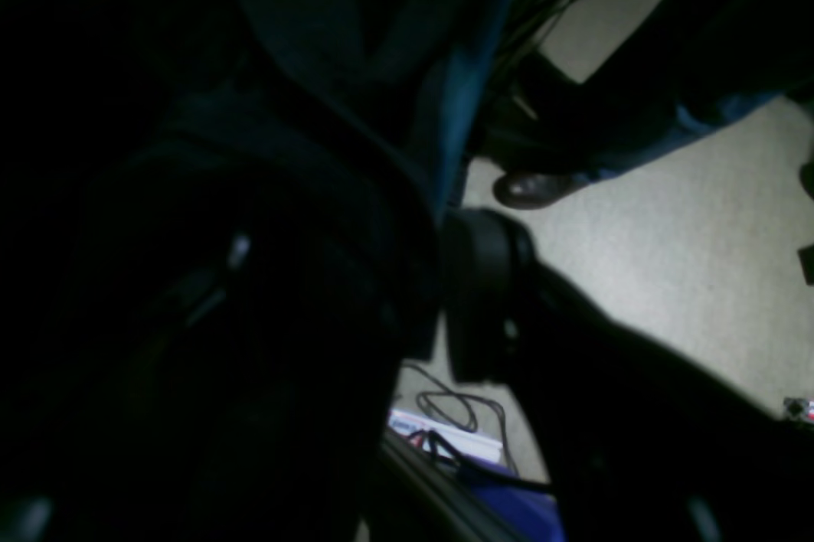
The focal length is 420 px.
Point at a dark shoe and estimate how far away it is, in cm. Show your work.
Location: (527, 191)
Edge pixels: (493, 191), (576, 191)
Apparent size = 576 - 493 = 83 px
Real size ≈ 20.1 cm
Depth = focal length * real size / apparent size = 420 * 20.1 / 83 = 101.7 cm
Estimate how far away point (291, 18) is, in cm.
13.9
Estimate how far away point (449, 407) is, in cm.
97.5
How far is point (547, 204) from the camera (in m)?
1.035
